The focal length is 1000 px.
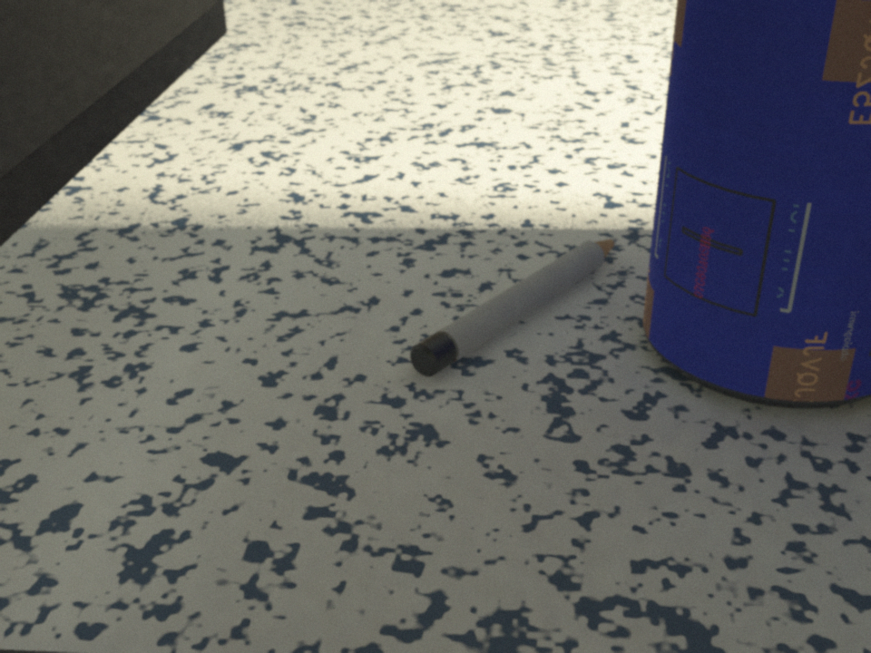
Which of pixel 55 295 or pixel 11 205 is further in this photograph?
pixel 55 295

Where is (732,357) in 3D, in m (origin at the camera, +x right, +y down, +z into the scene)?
(0.077, 0.008, 0.258)

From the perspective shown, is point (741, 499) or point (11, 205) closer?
point (11, 205)

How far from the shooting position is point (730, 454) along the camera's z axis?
0.245m

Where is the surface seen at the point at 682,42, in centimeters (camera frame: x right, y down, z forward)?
(6.0, -6.9, 24.4)

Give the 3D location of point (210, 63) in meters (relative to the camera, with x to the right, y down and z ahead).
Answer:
(-0.131, -0.153, 0.579)

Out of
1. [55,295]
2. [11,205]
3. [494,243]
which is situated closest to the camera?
[11,205]

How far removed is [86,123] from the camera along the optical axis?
0.210 metres

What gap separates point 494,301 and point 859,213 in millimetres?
105

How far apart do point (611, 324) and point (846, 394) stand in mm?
73

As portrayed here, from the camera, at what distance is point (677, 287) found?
26.4 cm

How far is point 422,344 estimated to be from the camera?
27.4 cm

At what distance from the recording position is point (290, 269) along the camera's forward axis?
338 mm

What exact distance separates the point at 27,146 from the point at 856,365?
0.199m

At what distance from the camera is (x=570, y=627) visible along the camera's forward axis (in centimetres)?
19.6

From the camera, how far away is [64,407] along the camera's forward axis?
10.47 inches

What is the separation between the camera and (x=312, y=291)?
32.4 centimetres

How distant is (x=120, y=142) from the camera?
456mm

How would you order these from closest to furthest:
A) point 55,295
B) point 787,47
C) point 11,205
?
point 11,205 < point 787,47 < point 55,295

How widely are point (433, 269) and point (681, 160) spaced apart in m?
0.109

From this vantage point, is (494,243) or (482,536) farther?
(494,243)

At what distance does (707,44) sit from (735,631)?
131 mm
